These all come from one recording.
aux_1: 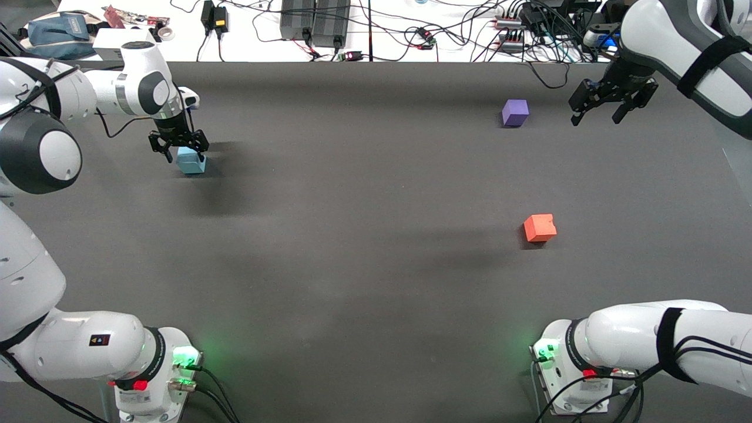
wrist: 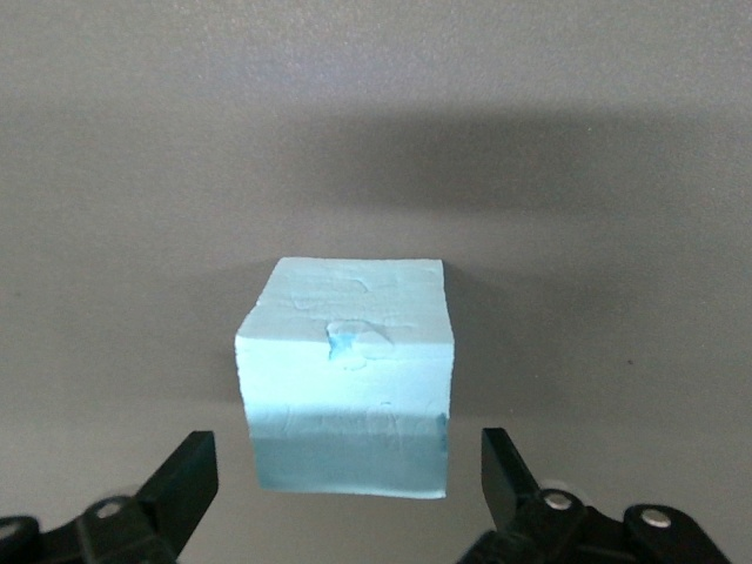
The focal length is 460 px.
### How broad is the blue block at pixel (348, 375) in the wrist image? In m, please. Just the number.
0.06

